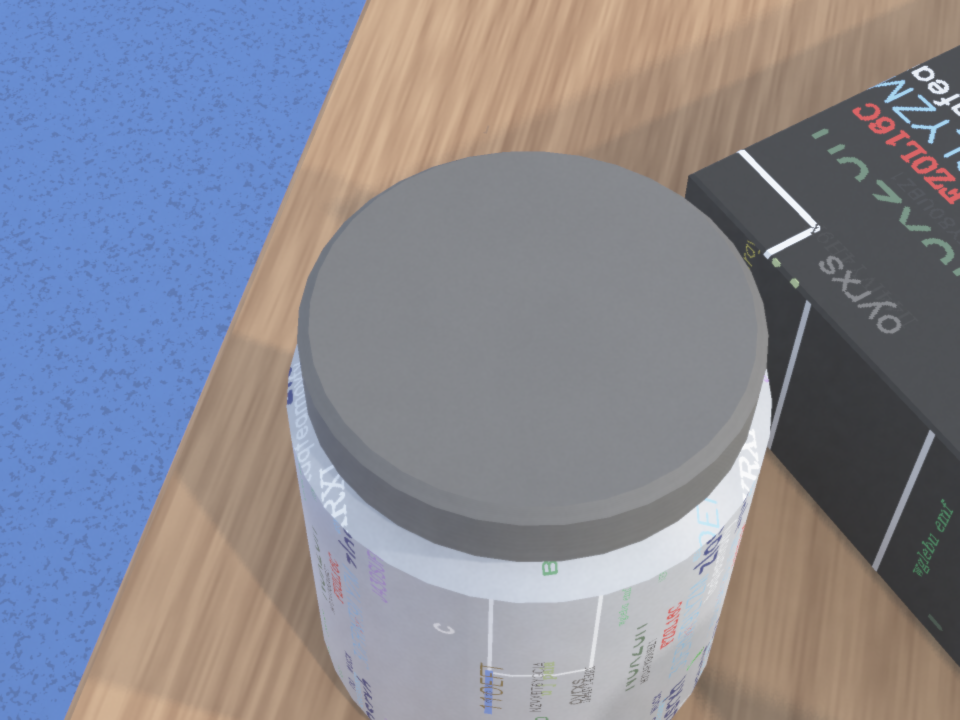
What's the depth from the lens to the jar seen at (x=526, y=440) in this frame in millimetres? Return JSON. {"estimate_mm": 239}
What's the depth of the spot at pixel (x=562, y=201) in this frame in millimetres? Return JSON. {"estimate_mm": 268}
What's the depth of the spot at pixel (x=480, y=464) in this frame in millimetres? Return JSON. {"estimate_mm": 236}
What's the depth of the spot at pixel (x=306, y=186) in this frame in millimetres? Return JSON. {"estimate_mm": 403}
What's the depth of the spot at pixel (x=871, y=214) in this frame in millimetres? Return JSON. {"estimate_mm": 326}
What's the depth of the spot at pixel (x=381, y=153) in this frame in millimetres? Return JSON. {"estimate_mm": 410}
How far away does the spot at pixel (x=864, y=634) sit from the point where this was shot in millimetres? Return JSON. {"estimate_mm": 329}
